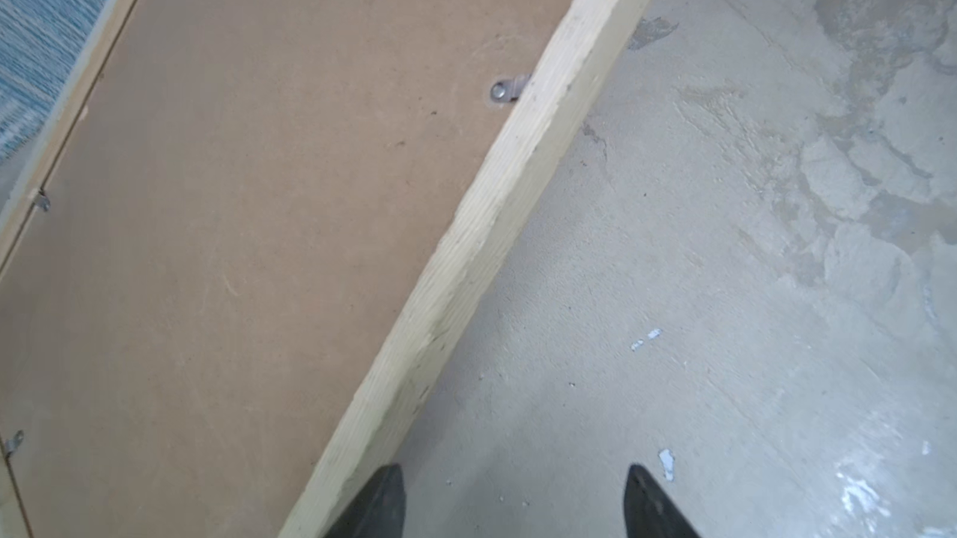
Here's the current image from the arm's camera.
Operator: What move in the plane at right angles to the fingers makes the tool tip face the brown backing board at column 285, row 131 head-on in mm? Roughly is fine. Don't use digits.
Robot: Left by ninety-three millimetres, up by fifty-six millimetres.
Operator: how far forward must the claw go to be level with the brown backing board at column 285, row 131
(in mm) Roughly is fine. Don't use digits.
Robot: One hundred fourteen millimetres.
